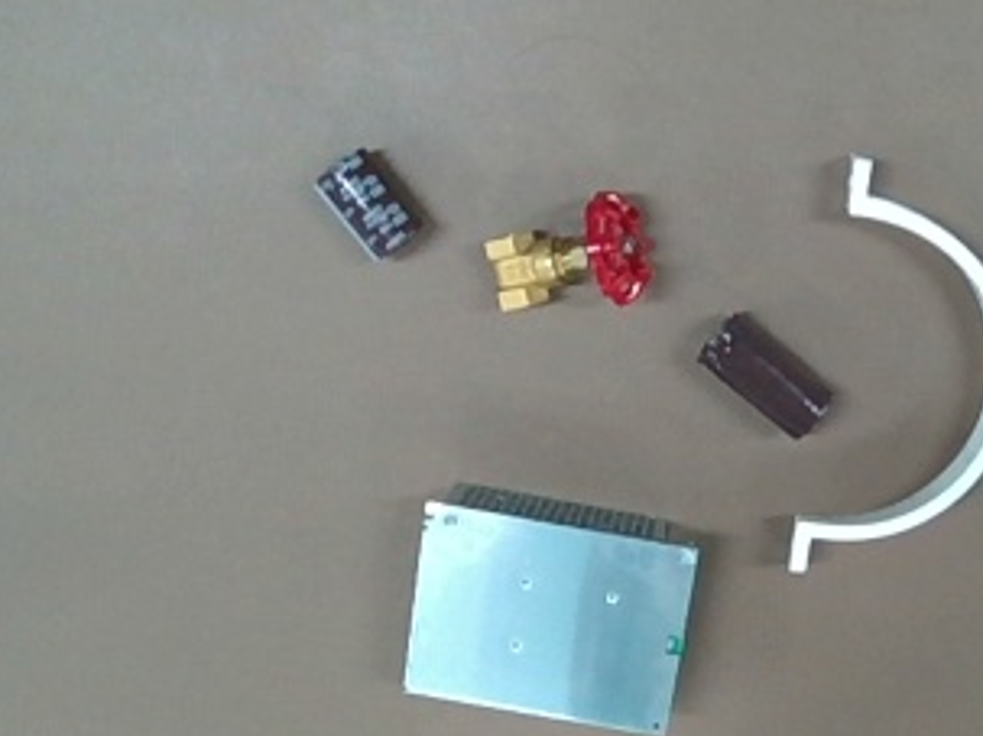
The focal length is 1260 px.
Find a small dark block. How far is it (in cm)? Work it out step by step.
Pixel: (744, 355)
Edge pixels: (715, 331), (820, 418)
Apparent span = sqrt((820 - 715)^2 + (418 - 331)^2) = 136 px
Physical span ≈ 6.4 cm
Depth = focal length * physical span / apparent span = 1260 * 6.4 / 136 = 59.3 cm
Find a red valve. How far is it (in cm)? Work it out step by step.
Pixel: (614, 241)
Edge pixels: (618, 192), (618, 303)
Apparent span = 303 - 192 = 111 px
Physical span ≈ 5.0 cm
Depth = focal length * physical span / apparent span = 1260 * 5.0 / 111 = 56.8 cm
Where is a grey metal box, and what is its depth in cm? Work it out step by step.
Pixel: (549, 607)
Edge pixels: (415, 584), (687, 632)
Apparent span = sqrt((687 - 415)^2 + (632 - 584)^2) = 276 px
Physical span ≈ 13.1 cm
Depth = focal length * physical span / apparent span = 1260 * 13.1 / 276 = 59.8 cm
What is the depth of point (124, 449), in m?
0.630
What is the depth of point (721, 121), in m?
0.587
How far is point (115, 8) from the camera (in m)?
0.589
